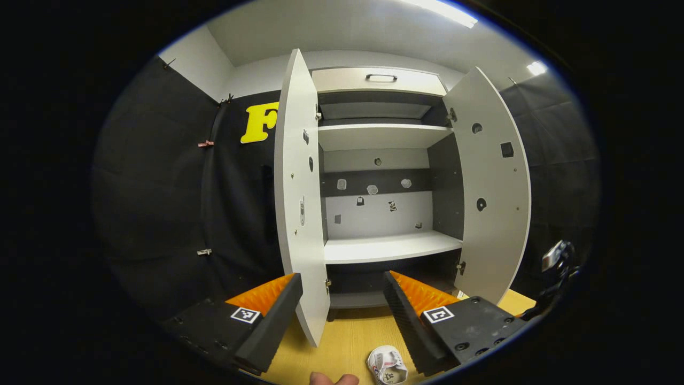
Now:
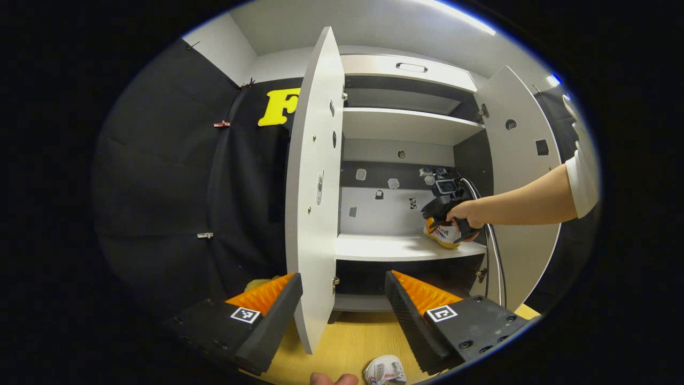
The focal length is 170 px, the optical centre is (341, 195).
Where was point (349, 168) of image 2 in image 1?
[330, 179]
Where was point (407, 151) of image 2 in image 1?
[383, 158]
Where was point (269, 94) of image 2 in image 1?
[248, 110]
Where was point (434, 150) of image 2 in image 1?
[408, 154]
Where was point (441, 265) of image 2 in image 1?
[422, 261]
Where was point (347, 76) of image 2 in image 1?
[320, 94]
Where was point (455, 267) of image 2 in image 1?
[436, 262]
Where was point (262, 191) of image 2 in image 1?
[252, 205]
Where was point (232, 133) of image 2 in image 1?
[216, 152]
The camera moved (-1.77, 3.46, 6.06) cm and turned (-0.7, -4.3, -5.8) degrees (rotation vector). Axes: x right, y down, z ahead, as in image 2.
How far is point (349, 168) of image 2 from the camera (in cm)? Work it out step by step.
Same point in image 1: (330, 179)
Lens distortion: small
Without the rotation = (330, 179) rotated by (0.7, 4.3, 5.8) degrees = (345, 177)
Parallax in y = 177 - 168 = 9 px, too small to triangulate
Depth ≈ 69.1 cm
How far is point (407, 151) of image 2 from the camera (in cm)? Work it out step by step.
Same point in image 1: (383, 158)
Lens distortion: too large to triangulate
Depth ≈ 66.4 cm
